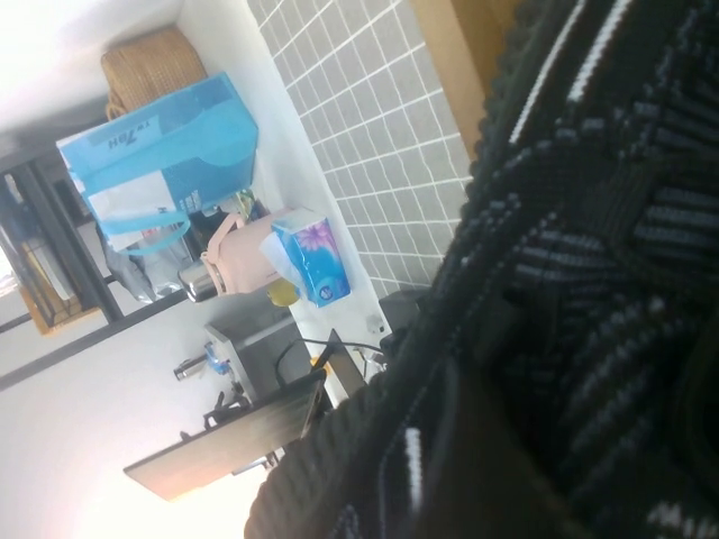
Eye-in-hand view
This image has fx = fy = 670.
[request] Measure longest side of the blue bag at (157, 145).
[1] 16.8cm
[2] 29.9cm
[3] 9.5cm
[reply] 2
[request] How wide is the blue bag at (157, 145) from the gripper's point of view?
[1] 10.2cm
[2] 18.5cm
[reply] 2
[request] what is distance of the blue bag at (157, 145) to the camera
[1] 110.0cm
[2] 68.9cm
[reply] 1
[request] What's the distance to the tissue pack at (309, 254) from the camera position?
[1] 103.0cm
[2] 217.3cm
[reply] 1
